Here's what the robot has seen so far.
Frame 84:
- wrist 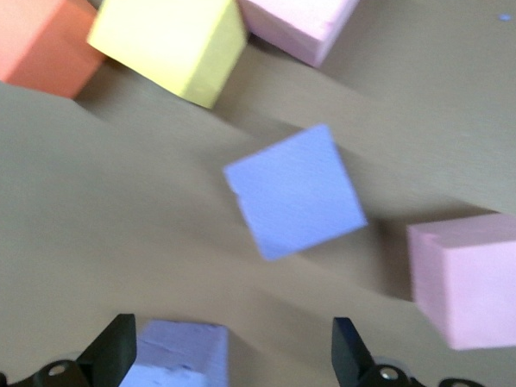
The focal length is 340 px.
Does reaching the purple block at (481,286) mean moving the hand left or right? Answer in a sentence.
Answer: That's right.
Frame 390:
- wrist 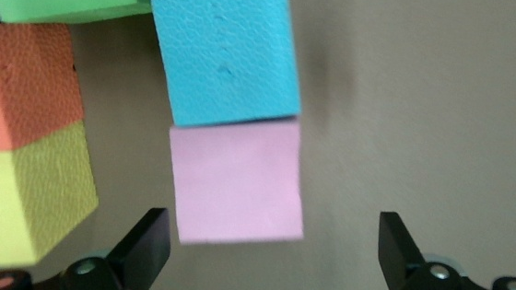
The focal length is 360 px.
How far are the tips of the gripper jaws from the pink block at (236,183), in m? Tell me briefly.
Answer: Something like 0.03 m.
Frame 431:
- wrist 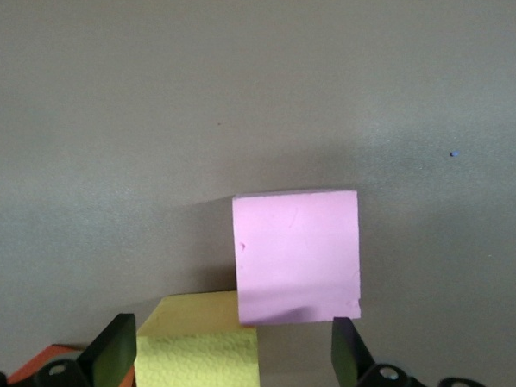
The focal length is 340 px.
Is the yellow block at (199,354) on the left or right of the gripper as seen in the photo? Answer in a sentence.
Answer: I'm going with left.
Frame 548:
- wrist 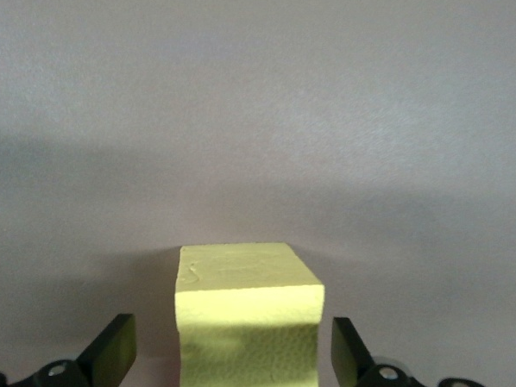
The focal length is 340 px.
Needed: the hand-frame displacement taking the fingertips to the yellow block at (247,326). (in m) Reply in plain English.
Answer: 0.01 m to the right, 0.02 m up and 0.04 m back to reach the yellow block at (247,326).
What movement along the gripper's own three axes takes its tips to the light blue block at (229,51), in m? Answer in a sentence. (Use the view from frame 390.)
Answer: Shift 0.02 m to the left, 0.08 m up and 0.00 m back.
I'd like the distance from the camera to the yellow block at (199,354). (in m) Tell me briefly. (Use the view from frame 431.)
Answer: Maybe 0.16 m.
